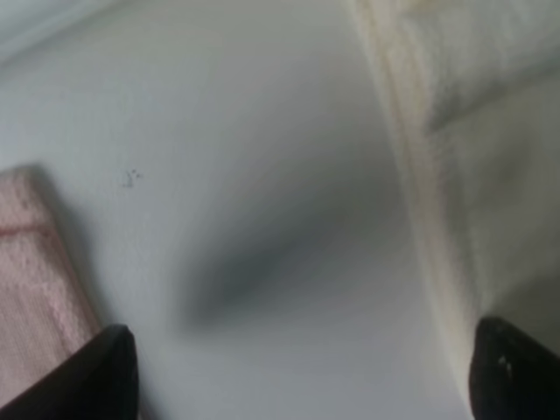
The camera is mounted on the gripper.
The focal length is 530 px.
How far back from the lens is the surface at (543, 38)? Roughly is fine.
0.11 m
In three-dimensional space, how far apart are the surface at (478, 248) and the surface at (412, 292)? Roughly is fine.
0.02 m
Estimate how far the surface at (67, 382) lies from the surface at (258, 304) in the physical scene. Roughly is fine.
0.05 m
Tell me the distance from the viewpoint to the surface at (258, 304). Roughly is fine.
0.13 m
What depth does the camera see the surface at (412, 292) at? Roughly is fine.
0.13 m
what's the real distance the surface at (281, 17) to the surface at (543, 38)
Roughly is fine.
0.05 m
